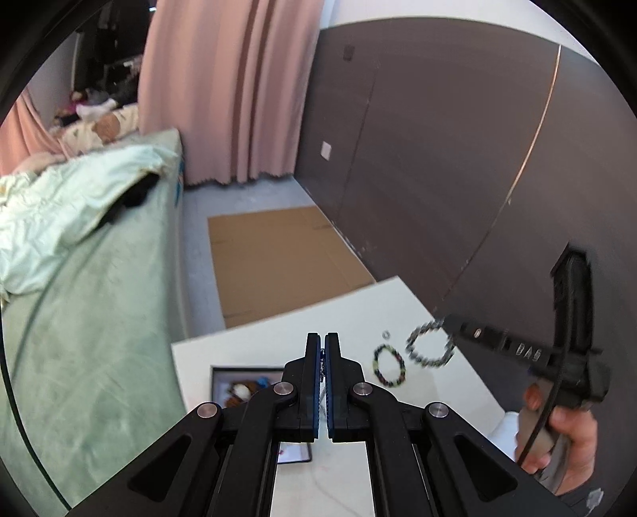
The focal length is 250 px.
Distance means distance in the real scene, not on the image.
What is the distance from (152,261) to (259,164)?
1322 millimetres

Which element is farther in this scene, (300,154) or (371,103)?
(300,154)

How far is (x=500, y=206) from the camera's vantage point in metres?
0.54

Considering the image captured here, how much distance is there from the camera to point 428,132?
0.69 m

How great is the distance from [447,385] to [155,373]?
0.46 metres

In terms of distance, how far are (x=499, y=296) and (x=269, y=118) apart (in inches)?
60.25

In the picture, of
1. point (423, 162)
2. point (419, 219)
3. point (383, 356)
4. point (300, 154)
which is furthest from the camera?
point (300, 154)

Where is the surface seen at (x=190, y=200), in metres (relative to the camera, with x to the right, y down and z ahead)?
(-0.831, -0.487, 1.361)

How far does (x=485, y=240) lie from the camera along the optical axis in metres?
0.61

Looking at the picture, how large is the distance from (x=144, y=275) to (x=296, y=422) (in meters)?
0.46

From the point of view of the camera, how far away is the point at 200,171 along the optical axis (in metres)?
1.36

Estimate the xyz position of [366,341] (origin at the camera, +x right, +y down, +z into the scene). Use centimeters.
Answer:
(7.4, 10.4, 38.2)

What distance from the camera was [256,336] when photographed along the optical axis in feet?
1.16

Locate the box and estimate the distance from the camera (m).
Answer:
(217,376), 0.257 m

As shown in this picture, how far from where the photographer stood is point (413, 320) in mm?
424

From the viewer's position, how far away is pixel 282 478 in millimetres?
217

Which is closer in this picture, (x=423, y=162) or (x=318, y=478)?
(x=318, y=478)

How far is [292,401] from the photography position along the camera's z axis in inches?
2.90
